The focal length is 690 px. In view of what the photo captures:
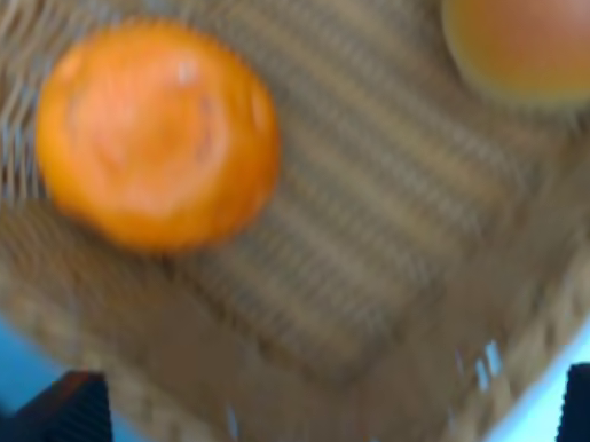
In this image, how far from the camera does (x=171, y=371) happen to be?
0.194m

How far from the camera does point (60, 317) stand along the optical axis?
0.617 feet

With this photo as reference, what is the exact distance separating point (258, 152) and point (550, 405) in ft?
0.423

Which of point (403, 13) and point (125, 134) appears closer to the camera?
point (125, 134)

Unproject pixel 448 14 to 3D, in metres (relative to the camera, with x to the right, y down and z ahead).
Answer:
(0.046, -0.062, 0.209)

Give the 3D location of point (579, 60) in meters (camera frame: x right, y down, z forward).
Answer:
(0.077, -0.043, 0.187)

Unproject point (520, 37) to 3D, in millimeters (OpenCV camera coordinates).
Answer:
(62, -50, 189)

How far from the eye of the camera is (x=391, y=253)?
22.9cm

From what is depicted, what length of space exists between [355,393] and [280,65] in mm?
112

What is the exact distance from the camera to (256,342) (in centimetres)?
23.3

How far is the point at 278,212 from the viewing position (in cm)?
23.6

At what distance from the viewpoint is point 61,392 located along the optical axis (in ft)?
0.361

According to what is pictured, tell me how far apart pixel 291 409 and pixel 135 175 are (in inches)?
3.25

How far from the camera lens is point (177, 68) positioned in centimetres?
18.7

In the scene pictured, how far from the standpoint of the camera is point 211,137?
18.7 centimetres

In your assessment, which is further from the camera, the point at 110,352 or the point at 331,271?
the point at 331,271

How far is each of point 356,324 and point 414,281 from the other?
24mm

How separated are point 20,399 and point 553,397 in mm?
184

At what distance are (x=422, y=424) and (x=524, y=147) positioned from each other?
9.6 cm

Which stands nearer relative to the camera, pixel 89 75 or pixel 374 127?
pixel 89 75

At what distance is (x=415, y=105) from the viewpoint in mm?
230
